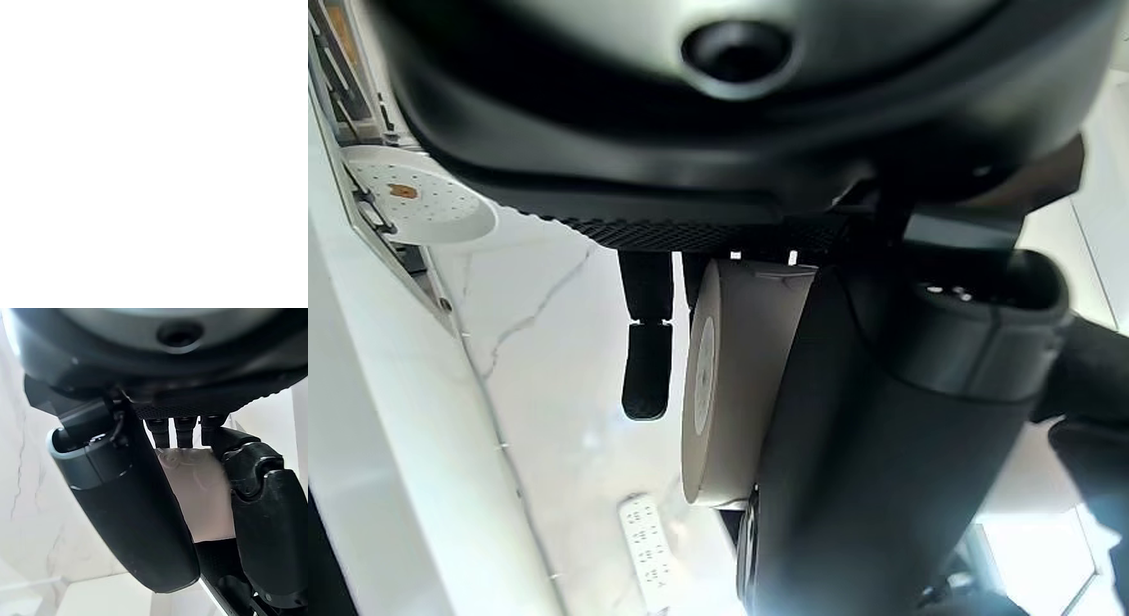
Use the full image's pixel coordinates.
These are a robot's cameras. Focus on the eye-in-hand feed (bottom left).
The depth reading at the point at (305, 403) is 28.9 cm.
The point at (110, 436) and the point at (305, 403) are 34.0 cm apart.
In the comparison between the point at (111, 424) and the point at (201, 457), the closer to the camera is the point at (111, 424).
